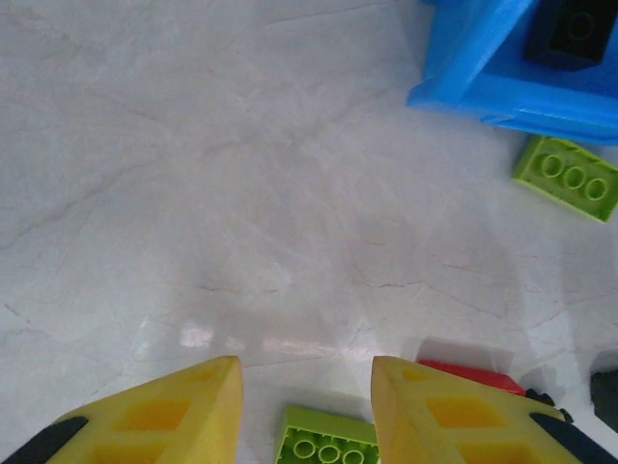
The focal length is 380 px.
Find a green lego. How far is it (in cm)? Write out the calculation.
Pixel: (554, 166)
Edges: (559, 200), (584, 149)
Size in pixels = sqrt((584 - 559)^2 + (200 - 149)^2) = 57 px
Real size ≈ 3.1 cm
Distance = focal length * real size / size in pixels = 380 * 3.1 / 57 = 20.7 cm
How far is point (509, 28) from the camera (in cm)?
12.8
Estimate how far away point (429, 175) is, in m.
0.224
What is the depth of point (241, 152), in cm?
21.5
